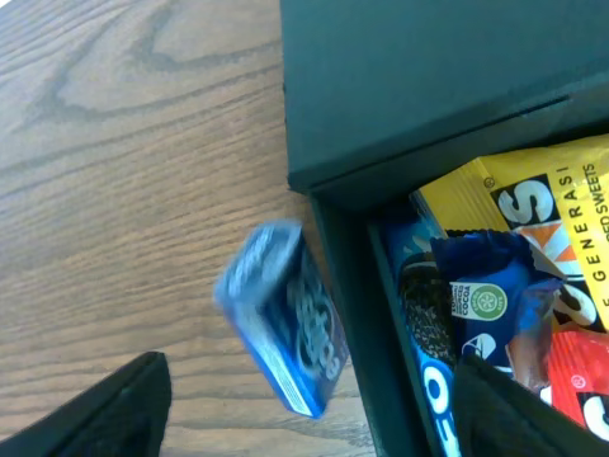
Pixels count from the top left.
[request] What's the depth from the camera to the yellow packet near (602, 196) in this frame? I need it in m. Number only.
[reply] 0.115
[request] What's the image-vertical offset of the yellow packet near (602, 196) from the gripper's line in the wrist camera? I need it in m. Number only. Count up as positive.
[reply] +0.030
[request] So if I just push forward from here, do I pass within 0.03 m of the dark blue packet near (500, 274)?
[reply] no
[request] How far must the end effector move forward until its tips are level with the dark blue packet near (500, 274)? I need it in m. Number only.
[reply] 0.028
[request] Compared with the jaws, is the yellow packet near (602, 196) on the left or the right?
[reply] right
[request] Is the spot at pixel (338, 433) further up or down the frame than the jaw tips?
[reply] down
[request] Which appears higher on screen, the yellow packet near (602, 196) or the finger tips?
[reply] the yellow packet near (602, 196)
